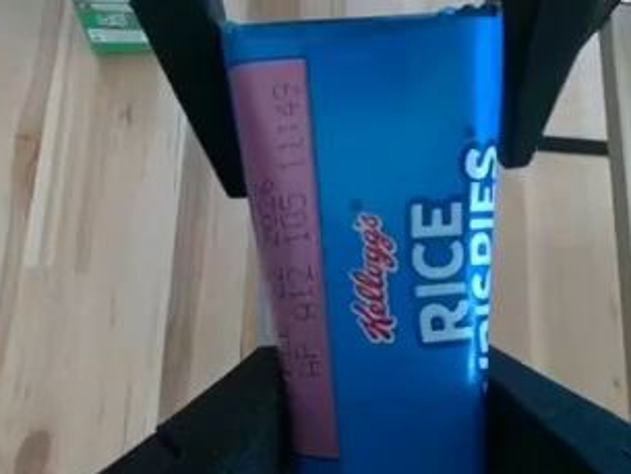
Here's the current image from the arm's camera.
> Which one is closer to the lens, the point at (449, 164) or the point at (61, 44), in this image?
[a] the point at (61, 44)
[b] the point at (449, 164)
b
> Which one is closer to the lens, the point at (288, 7) or the point at (431, 65), in this image?
[a] the point at (431, 65)
[b] the point at (288, 7)
a
> I need to know: is the point at (255, 58) over 16 cm from the camera?
[a] No
[b] Yes
a
> What is the depth value of the point at (445, 234)?
[a] 4.1 cm
[b] 18.8 cm
[c] 40.3 cm
[d] 8.8 cm
d
> depth of the point at (466, 448)
[a] 8.8 cm
[b] 13.5 cm
[c] 5.7 cm
a
> Please compute the straight-line distance between the point at (61, 44) and the point at (445, 234).
[a] 74.2 cm
[b] 42.0 cm
[c] 131.2 cm
[d] 231.7 cm
b
